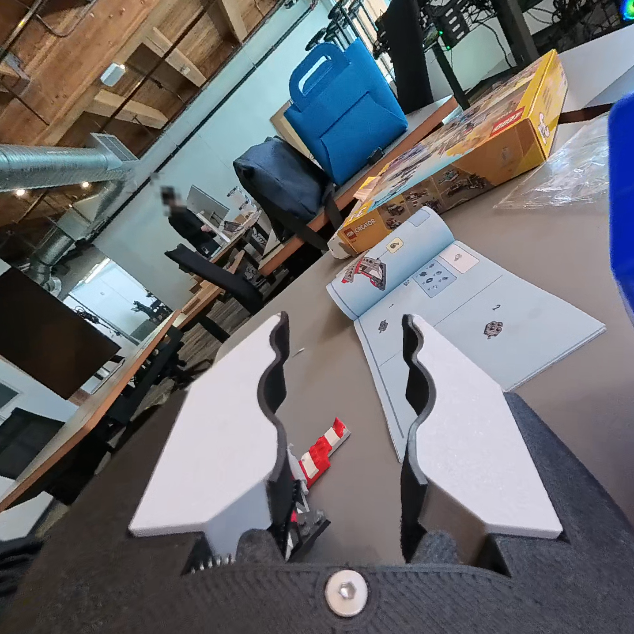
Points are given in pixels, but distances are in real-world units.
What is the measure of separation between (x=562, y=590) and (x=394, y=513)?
0.135m

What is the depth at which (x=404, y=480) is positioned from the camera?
0.249 ft

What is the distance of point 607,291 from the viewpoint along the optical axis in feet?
0.582

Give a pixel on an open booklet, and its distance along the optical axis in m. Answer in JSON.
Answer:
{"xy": [466, 320], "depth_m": 0.243}

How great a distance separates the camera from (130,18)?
409.5 centimetres

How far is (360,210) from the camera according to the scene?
50.6 centimetres

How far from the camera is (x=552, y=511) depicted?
0.194ft

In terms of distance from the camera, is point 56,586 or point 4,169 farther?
point 4,169

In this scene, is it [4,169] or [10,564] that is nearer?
[10,564]

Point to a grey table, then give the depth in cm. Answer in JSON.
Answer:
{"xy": [576, 421], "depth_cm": 14.0}

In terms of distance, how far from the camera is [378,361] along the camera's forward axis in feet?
0.928

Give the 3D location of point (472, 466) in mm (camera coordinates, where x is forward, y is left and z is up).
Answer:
(69, -33, -31)

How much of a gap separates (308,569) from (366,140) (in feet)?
4.095

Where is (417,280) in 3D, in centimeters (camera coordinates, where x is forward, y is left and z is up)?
(33.0, -9.7, 3.3)

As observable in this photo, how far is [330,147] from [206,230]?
135.11 inches

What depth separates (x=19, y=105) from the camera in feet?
14.228

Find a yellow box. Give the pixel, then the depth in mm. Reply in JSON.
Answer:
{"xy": [475, 154], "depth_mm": 359}

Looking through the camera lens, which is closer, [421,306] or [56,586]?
[56,586]

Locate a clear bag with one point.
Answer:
(567, 178)

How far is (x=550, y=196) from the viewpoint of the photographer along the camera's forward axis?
0.275m

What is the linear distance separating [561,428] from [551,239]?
0.155 meters
